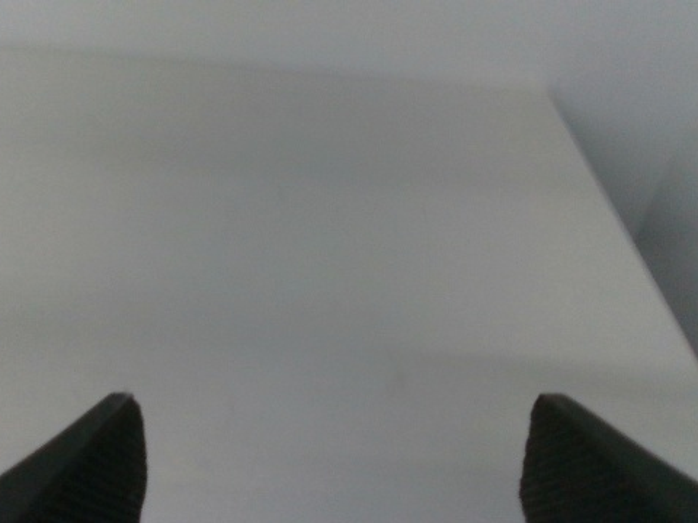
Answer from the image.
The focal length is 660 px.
Between the spot at pixel column 144, row 53 and the spot at pixel column 554, row 238, the object deeper in the scene is the spot at pixel column 144, row 53.
Between the spot at pixel column 261, row 92 and the spot at pixel column 503, row 223, the object deeper in the scene is the spot at pixel column 261, row 92.
Between the spot at pixel column 383, row 439 and the spot at pixel column 163, row 130, the object deeper in the scene is the spot at pixel column 163, row 130.
From where the picture was taken, the spot at pixel column 285, row 484 is about 28 cm away.
